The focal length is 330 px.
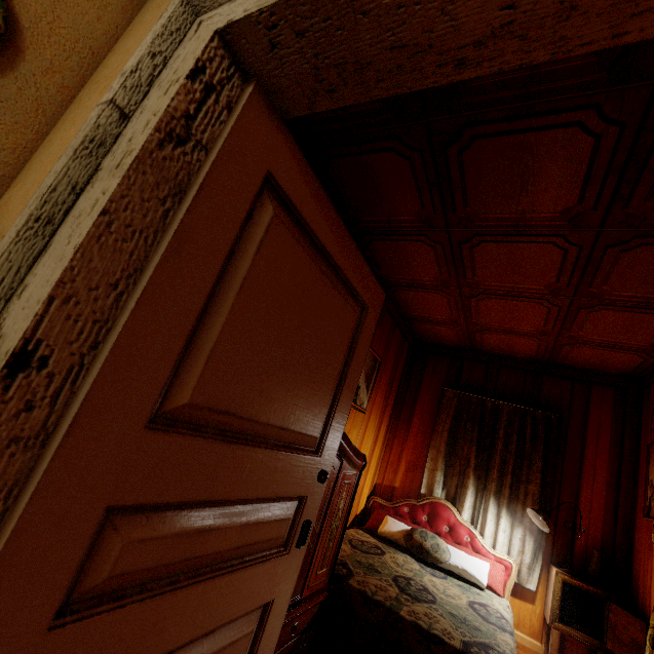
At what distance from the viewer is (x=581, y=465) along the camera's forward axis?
3417 millimetres

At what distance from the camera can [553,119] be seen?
141 cm

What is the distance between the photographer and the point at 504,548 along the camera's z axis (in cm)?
335

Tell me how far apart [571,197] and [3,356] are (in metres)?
2.29

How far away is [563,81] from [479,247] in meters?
1.16

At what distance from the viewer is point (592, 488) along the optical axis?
331 cm

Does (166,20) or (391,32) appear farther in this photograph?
(166,20)

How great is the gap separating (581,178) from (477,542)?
11.4 feet

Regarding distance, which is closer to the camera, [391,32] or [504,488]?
[391,32]

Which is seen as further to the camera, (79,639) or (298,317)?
(298,317)

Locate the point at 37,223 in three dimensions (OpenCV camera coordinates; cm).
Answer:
(-55, -20, 63)

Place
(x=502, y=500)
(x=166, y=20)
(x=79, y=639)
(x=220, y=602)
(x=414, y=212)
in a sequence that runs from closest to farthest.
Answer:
(x=79, y=639), (x=166, y=20), (x=220, y=602), (x=414, y=212), (x=502, y=500)

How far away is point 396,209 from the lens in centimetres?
228

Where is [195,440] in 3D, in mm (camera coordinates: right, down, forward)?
(-320, 277, 801)

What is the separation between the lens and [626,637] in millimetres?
2505

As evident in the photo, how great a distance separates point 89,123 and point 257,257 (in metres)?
0.44

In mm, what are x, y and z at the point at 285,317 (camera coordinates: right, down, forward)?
(-128, -29, 1026)

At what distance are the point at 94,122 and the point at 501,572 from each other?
4291 mm

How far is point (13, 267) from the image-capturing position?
1.99ft

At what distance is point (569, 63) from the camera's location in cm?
122

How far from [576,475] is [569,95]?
3612 mm

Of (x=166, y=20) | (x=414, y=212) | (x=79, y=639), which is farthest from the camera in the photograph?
(x=414, y=212)

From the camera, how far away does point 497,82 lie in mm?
1354
